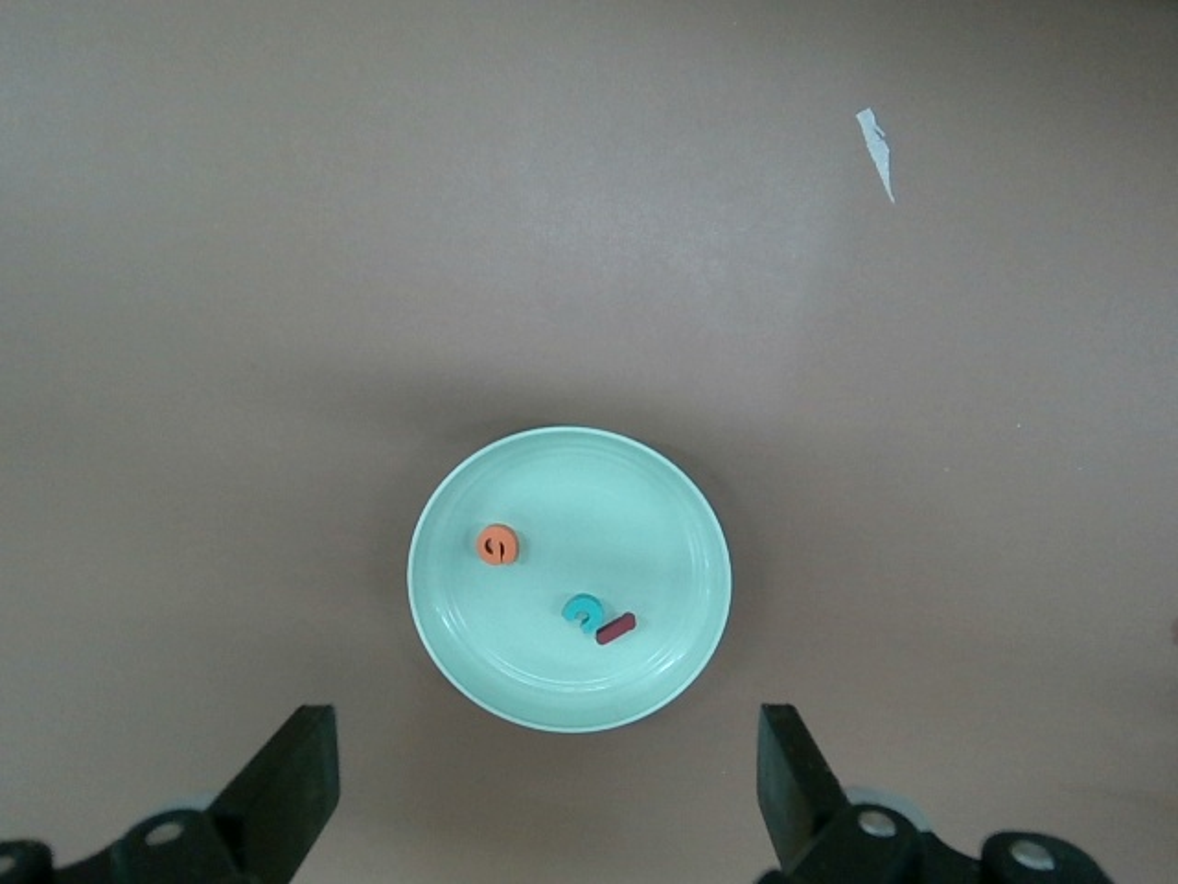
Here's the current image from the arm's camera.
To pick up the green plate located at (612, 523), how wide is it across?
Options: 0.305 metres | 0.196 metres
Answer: 0.196 metres
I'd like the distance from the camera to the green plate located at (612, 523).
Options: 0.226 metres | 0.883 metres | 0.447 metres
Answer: 0.447 metres
